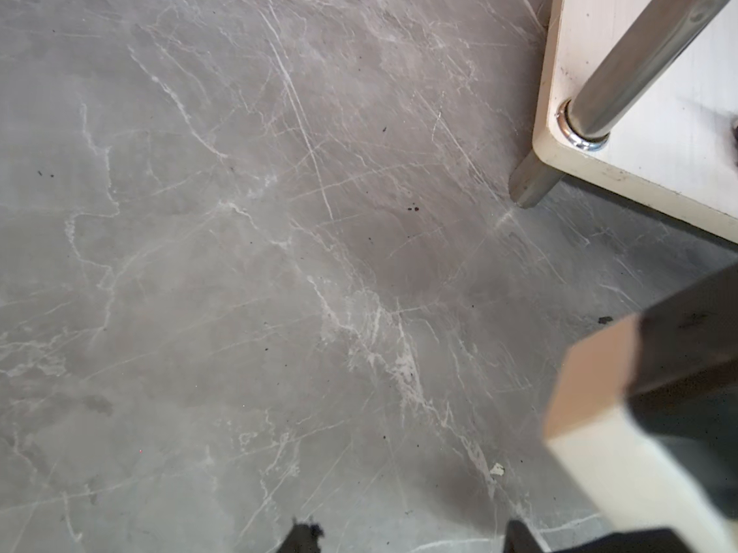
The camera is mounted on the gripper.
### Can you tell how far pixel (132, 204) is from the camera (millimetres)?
241 millimetres

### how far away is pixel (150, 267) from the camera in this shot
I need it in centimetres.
23.1 centimetres

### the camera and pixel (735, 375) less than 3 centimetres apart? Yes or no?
no

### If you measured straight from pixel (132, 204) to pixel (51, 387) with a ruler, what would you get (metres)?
0.089 metres

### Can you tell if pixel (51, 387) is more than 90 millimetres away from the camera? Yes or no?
yes

